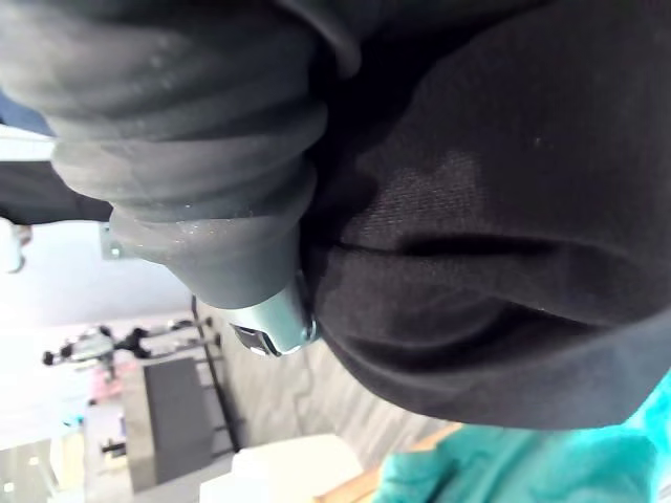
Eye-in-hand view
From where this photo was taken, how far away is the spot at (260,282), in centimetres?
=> 7.2 cm
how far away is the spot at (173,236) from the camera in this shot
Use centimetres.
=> 6.0 cm
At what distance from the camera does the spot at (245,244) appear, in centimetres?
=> 6.1 cm
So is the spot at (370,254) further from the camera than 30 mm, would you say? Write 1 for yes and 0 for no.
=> 1
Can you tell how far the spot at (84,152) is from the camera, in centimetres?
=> 5.2 cm
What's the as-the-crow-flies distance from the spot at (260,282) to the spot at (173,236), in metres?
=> 0.020 m
